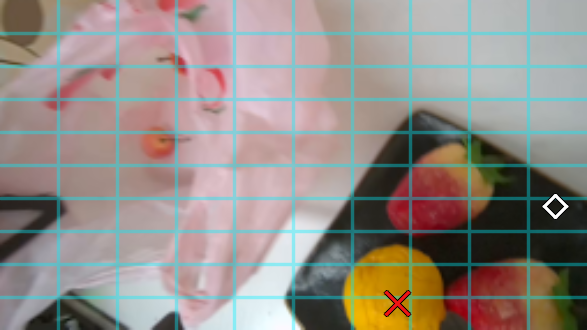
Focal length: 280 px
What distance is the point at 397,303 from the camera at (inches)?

6.8

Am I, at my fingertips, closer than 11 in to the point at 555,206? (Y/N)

Y

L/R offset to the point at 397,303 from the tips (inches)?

right by 2.1

